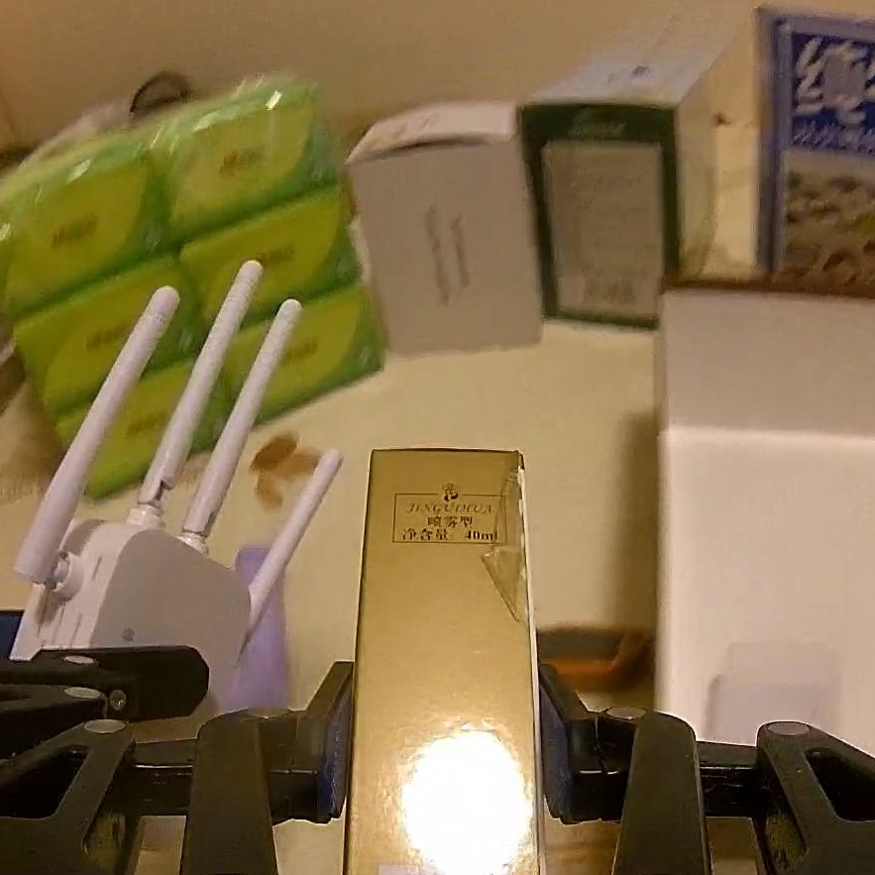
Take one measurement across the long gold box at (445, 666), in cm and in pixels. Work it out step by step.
True size ~ 3.1 cm
Endpoints: (355, 666), (536, 666)
Size in the image = 536 - 355 = 181 px
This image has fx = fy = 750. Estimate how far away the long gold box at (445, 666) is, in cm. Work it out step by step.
Distance = focal length * true size / size in the image = 750 * 3.1 / 181 = 12.8 cm
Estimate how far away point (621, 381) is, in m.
0.556
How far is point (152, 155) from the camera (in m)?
0.437
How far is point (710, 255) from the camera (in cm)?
70.6
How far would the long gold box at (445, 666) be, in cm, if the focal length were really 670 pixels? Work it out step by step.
Distance = focal length * true size / size in the image = 670 * 3.1 / 181 = 11.5 cm
